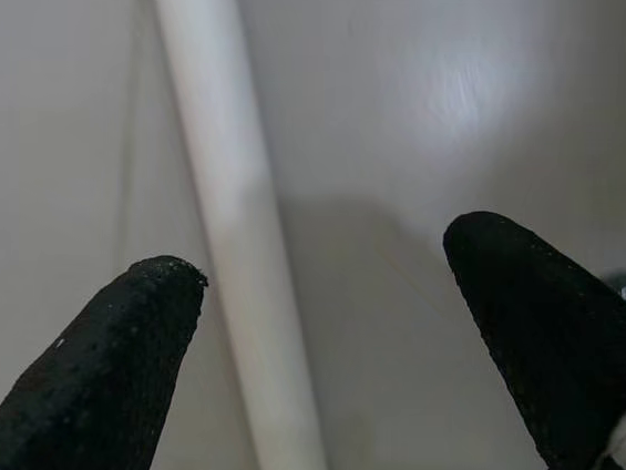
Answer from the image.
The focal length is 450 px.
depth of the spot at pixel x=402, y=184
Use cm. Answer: 21.1 centimetres.
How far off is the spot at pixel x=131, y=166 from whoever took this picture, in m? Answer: 0.224 metres.
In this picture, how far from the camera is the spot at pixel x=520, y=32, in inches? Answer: 7.6 inches.
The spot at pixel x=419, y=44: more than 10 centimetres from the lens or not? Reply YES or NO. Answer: YES.
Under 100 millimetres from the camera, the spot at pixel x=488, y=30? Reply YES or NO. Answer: NO.
